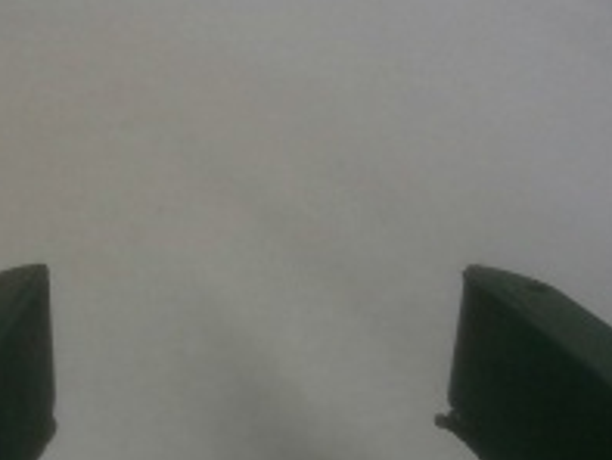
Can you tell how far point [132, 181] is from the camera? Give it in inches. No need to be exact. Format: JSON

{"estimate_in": 8}

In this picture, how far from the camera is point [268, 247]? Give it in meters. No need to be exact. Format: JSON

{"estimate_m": 0.19}

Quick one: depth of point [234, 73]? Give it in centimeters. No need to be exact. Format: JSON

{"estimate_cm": 23}

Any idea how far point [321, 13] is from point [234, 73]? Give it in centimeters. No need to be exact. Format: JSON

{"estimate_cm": 4}

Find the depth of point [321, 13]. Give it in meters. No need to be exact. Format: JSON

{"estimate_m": 0.25}

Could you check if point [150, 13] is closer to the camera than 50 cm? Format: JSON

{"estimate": true}

